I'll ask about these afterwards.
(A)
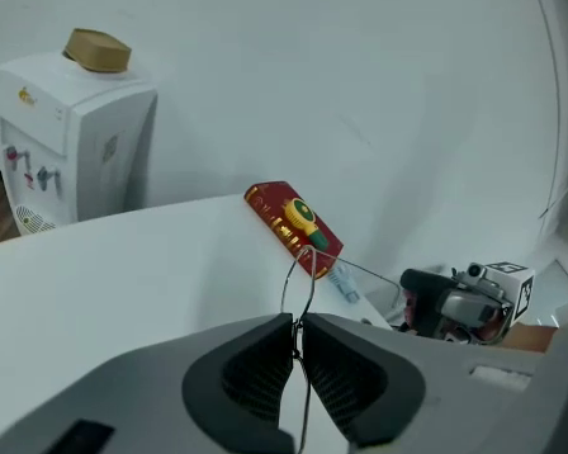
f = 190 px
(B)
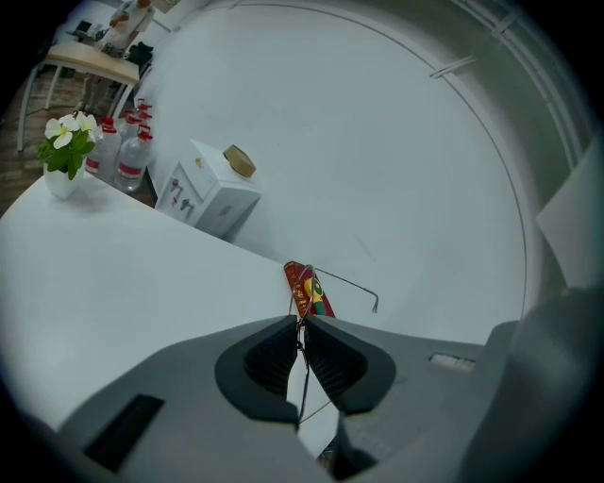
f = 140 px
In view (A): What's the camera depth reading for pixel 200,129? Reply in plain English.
Its depth is about 51.4 cm.
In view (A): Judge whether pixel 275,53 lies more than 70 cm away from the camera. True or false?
False.
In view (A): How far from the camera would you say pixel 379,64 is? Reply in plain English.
39.4 cm or so.
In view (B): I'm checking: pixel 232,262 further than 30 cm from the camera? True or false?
True.
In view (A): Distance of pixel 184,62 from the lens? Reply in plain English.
That's 38.0 cm.
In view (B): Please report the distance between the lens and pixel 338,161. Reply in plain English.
Roughly 61.5 cm from the viewpoint.
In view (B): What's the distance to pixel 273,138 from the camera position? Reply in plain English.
About 65.4 cm from the camera.
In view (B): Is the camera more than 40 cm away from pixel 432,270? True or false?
True.
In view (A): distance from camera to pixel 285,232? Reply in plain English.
I'd estimate 46.0 cm.
